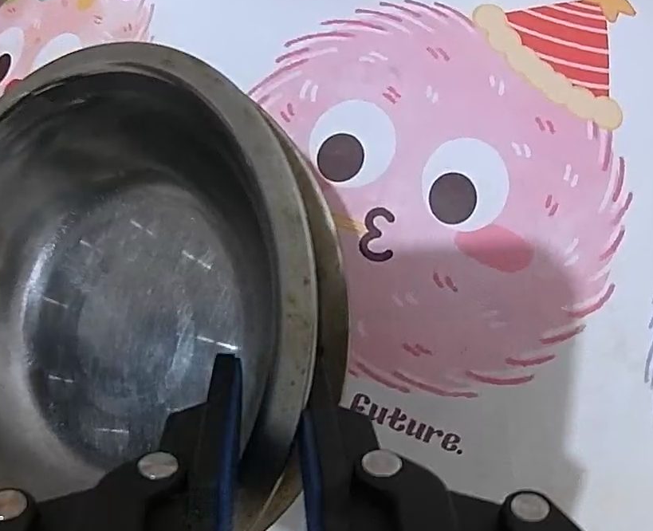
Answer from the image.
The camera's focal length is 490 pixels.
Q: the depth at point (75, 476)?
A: 16 cm
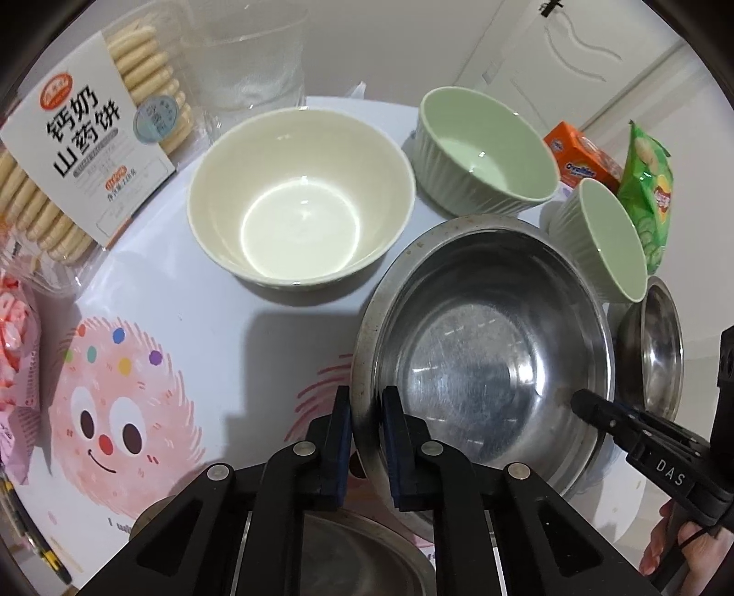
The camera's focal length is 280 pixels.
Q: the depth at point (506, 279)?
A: 17 cm
